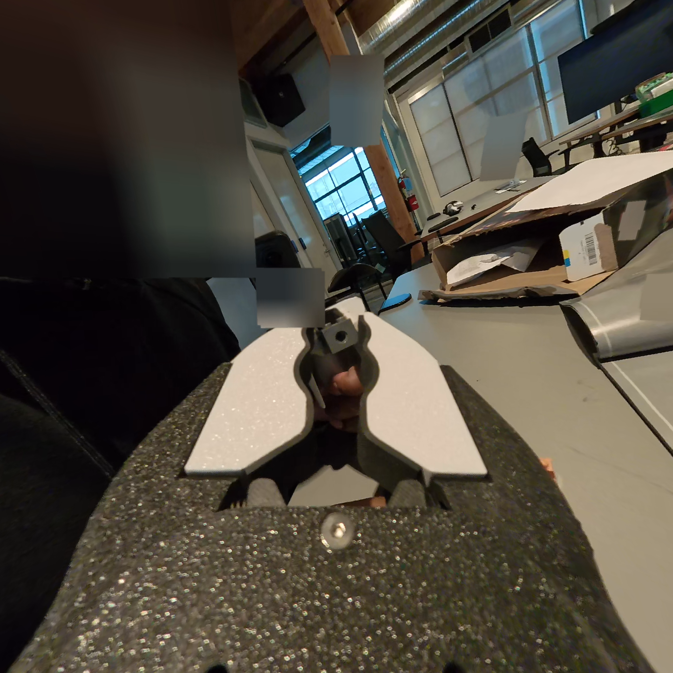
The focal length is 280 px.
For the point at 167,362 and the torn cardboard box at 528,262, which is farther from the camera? The torn cardboard box at 528,262.
